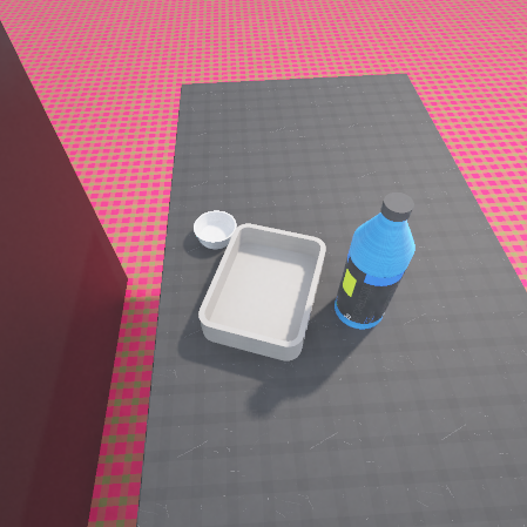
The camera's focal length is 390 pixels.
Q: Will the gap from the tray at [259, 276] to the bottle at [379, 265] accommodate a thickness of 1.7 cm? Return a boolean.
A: True
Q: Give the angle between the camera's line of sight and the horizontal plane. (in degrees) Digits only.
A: 52
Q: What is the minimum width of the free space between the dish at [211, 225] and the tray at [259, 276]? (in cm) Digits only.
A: 0.8
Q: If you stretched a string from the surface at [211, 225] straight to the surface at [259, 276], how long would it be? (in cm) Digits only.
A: 13.6
